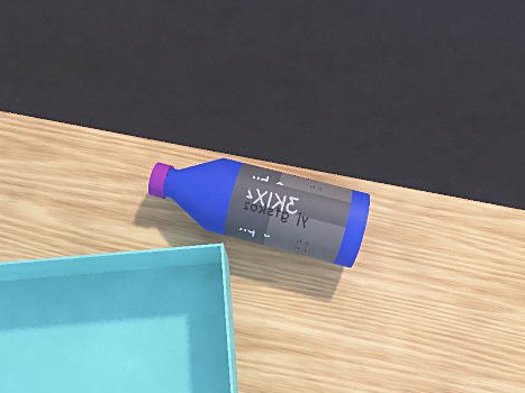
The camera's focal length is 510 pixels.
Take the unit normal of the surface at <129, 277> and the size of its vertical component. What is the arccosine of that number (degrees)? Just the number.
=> 0
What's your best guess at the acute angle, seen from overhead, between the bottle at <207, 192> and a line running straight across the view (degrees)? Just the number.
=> 15
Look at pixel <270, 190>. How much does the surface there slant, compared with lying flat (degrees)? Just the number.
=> 11
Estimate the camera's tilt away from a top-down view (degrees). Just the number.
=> 16
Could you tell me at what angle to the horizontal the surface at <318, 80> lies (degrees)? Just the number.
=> 90
